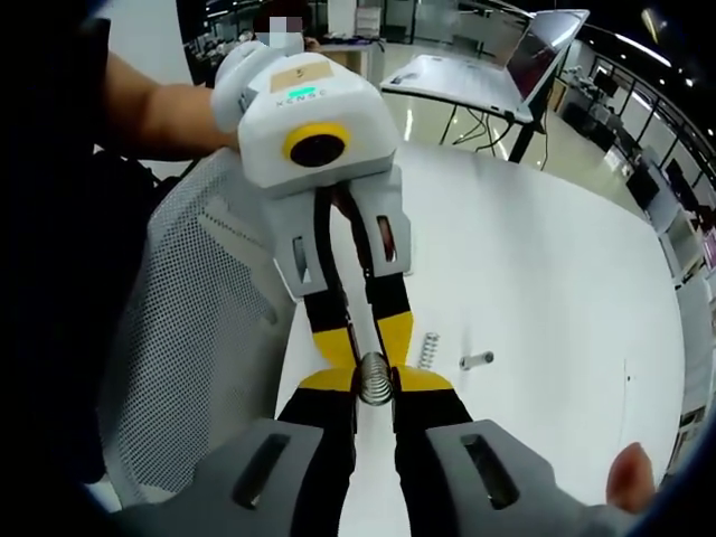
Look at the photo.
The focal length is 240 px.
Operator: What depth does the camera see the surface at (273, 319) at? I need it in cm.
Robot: Approximately 27.7 cm.
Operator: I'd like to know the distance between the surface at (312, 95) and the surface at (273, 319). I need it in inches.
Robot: 10.5 in or so.
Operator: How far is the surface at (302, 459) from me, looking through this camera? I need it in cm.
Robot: I'd say 4.3 cm.
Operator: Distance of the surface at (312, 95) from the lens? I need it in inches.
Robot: Maybe 2.5 in.
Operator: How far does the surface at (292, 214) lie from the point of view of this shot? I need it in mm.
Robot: I'd estimate 126 mm.
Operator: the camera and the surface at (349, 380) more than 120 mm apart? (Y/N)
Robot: N
